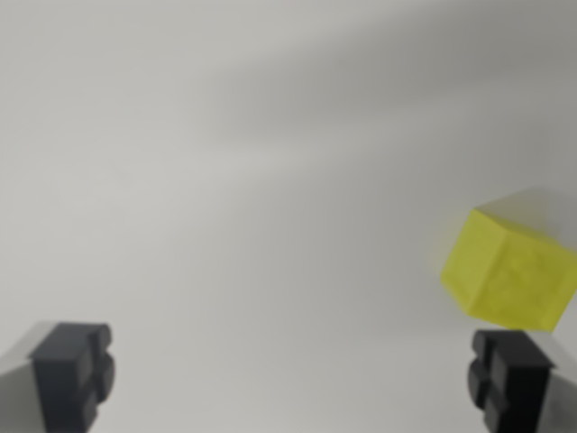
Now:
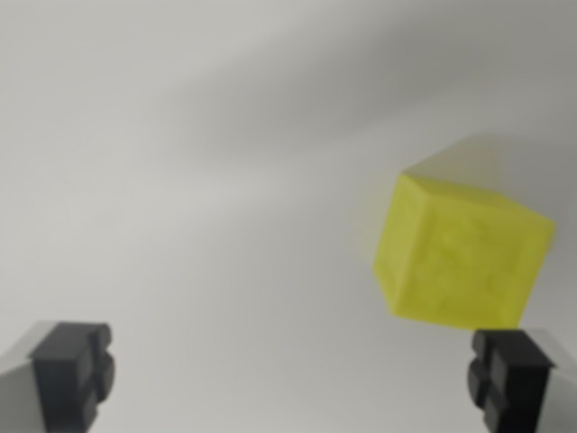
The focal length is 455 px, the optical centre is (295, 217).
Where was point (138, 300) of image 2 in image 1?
[251, 280]
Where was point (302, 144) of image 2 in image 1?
[402, 178]
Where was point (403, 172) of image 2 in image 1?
[475, 209]
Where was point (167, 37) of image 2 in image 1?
[318, 87]
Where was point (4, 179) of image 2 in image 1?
[169, 173]
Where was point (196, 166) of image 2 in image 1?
[319, 183]
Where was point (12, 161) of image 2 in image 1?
[179, 161]
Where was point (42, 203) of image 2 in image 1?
[195, 196]
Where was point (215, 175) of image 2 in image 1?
[332, 192]
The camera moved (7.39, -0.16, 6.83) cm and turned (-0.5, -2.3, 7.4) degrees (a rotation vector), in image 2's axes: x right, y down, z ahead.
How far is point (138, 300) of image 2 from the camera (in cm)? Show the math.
Same point in image 1: (251, 280)
Lens distortion: small
With the camera's turn undone = (251, 280) rotated by (0.5, 2.3, -7.4) degrees = (278, 280)
Disparity in x = 278 - 138 = 140 px
Pixels from centre = 278 - 295 = -17 px
Depth = (focal length · move right - pixels from centre · move ahead) / disparity = (455 · 7.39 - (-17) · 6.83) / 140 = (3362.45 - (-116.11)) / 140 = 3478.56 / 140 = 24.8 cm
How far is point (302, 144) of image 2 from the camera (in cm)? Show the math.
Same point in image 1: (402, 178)
Lens distortion: small
With the camera's turn undone = (402, 178) rotated by (0.5, 2.3, -7.4) degrees = (415, 159)
Disparity in x = 415 - 302 = 113 px
Pixels from centre = 415 - 295 = 120 px
Depth = (focal length · move right - pixels from centre · move ahead) / disparity = (455 · 7.39 - 120 · 6.83) / 113 = (3362.45 - 819.6) / 113 = 2542.85 / 113 = 22.5 cm
